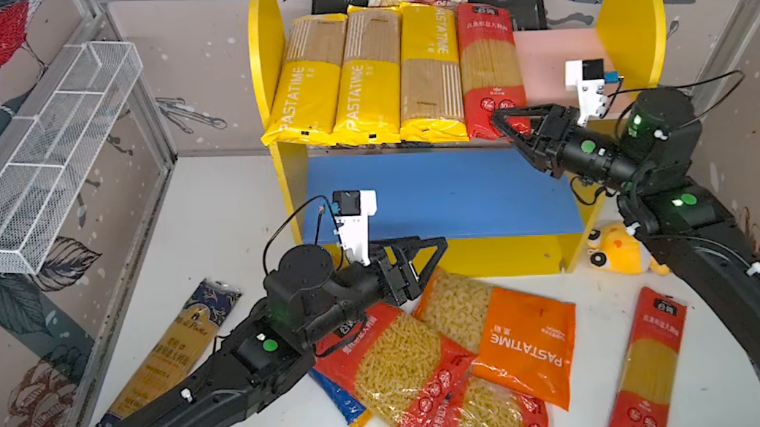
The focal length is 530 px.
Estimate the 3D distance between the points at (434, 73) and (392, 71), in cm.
6.1
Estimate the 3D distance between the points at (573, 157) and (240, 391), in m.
0.45
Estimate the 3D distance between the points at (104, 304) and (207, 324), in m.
0.25
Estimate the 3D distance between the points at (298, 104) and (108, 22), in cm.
54.6
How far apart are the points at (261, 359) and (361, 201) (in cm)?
21.0
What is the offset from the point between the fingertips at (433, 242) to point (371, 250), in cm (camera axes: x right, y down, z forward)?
-7.8, 0.5, -5.3
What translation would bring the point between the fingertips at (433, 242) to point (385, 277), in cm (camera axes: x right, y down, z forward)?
-6.1, 3.3, -8.5
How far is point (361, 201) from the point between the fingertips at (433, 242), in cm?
11.9
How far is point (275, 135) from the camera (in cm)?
66.7
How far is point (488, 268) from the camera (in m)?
1.02
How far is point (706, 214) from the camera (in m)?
0.55
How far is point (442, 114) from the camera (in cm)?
68.2
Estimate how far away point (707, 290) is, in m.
0.52
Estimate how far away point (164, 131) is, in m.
1.23
